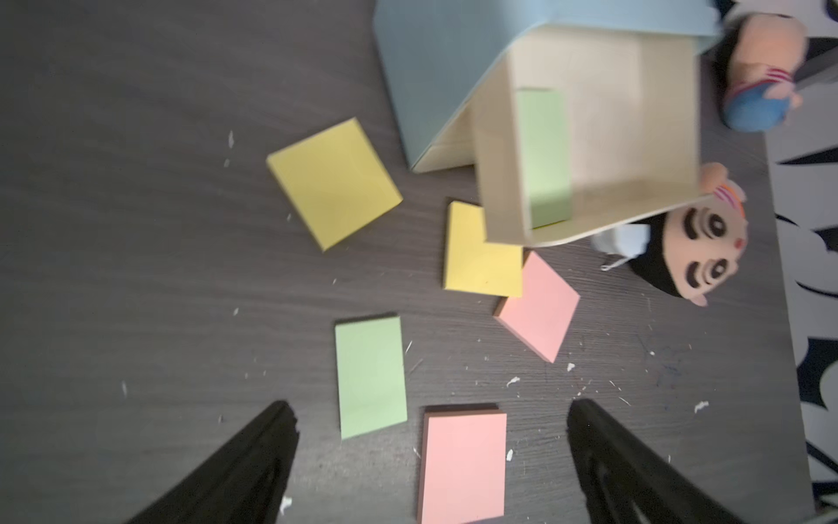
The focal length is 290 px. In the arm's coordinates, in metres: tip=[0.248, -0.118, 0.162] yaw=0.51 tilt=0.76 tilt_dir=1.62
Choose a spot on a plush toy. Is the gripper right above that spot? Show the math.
Plush toy: at (688, 260)
Going straight down, the gripper lands at: (353, 357)
Error right in the image ≈ 0.326 m
Error up in the image ≈ 0.080 m
Image right, in the arm's axes = (cos(yaw), sin(yaw)) = (cos(0.51), sin(0.51)) = (0.873, 0.488)
Image up, in the arm's axes = (-sin(yaw), cos(yaw)) = (-0.488, 0.873)
Move = error right × image right + error up × image up = 0.326 × (0.873, 0.488) + 0.080 × (-0.488, 0.873) = (0.246, 0.229) m
New position = tip + move = (0.248, -0.118) + (0.246, 0.229) = (0.494, 0.111) m
Distance to move = √(0.246² + 0.229²) = 0.336 m
Lined up (within 0.02 m)? 0.336 ≥ 0.02, so no
